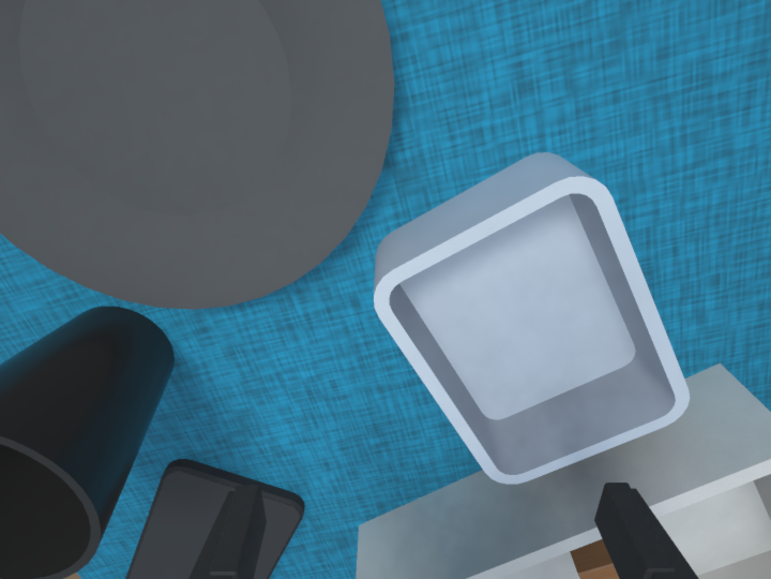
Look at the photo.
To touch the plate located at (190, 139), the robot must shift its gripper 8.3 centimetres left, 7.6 centimetres up and 9.5 centimetres forward.
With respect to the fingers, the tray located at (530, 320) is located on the right.
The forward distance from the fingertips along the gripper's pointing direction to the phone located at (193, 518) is 8.7 centimetres.
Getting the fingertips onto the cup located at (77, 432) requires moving 10.7 centimetres left, 0.2 centimetres up and 2.4 centimetres forward.
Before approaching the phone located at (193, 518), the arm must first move 11.4 centimetres left and 11.8 centimetres down.
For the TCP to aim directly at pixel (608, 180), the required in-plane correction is 7.5 centimetres right and 6.0 centimetres up.
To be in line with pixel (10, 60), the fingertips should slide 13.9 centimetres left.
